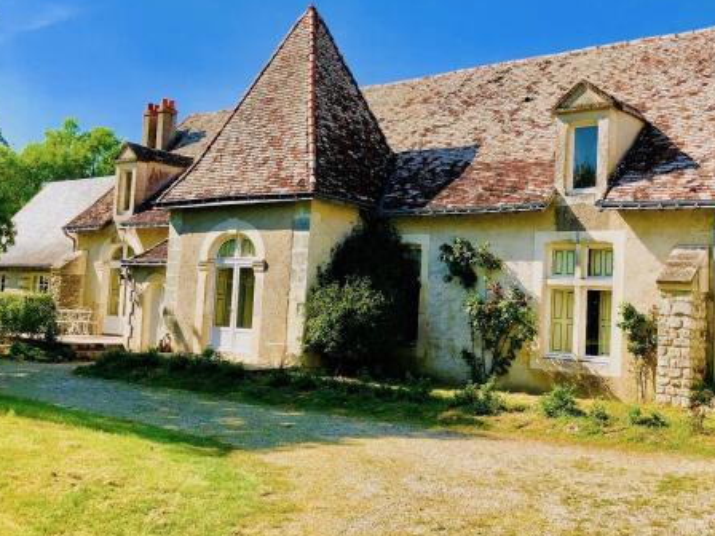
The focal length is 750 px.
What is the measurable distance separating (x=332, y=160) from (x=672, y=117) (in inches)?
269

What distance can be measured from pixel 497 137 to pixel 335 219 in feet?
13.7

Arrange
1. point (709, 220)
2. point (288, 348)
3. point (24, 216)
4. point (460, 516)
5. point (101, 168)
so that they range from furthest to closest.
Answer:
point (101, 168), point (24, 216), point (288, 348), point (709, 220), point (460, 516)

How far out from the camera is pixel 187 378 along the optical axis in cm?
1408

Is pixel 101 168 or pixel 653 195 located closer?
pixel 653 195

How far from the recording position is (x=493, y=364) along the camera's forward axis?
14234 mm

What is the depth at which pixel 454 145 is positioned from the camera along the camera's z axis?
17165 millimetres

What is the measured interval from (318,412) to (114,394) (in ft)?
11.7

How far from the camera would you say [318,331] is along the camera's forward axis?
46.7ft

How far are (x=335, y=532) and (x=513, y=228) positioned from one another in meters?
9.84

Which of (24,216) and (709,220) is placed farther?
(24,216)

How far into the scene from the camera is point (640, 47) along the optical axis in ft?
56.5

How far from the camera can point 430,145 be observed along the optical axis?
17642mm

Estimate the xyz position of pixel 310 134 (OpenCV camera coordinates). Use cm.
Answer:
(-100, -282, 1586)

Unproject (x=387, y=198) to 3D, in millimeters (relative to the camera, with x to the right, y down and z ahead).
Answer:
(642, -1510, 16272)

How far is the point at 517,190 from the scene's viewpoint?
1448 cm

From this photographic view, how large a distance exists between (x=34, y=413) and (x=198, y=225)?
767cm

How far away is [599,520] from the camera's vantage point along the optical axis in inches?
236

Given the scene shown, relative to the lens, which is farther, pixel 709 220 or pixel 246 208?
pixel 246 208

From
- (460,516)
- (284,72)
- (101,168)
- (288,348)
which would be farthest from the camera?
(101,168)

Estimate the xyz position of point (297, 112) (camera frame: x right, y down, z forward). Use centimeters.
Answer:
(-132, -344, 1656)

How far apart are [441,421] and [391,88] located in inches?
504

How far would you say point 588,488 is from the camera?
705 centimetres
